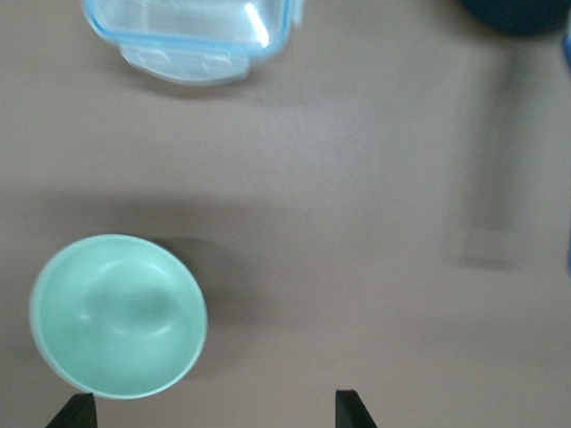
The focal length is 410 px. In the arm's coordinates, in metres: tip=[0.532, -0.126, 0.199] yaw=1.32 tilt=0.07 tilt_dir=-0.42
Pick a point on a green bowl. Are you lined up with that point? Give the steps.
Green bowl: pixel (120, 318)
Going straight down, the gripper lands at: (231, 275)
Offset right in the picture: about -0.100 m
Offset up in the picture: about -0.036 m
Picture right, in the arm's axes = (cos(yaw), sin(yaw)) = (cos(1.32), sin(1.32)) = (0.248, 0.969)
Picture up, in the arm's axes = (-sin(yaw), cos(yaw)) = (-0.969, 0.248)
Move = offset right * picture right + offset up * picture up = -0.100 * (0.248, 0.969) + (-0.036) * (-0.969, 0.248) = (0.010, -0.106) m
New position = tip + move = (0.532, -0.126) + (0.010, -0.106) = (0.542, -0.232) m
Length of the move = sqrt(0.010^2 + (-0.106)^2) = 0.106 m
Lined up (within 0.02 m)? 0.106 >= 0.02, so no
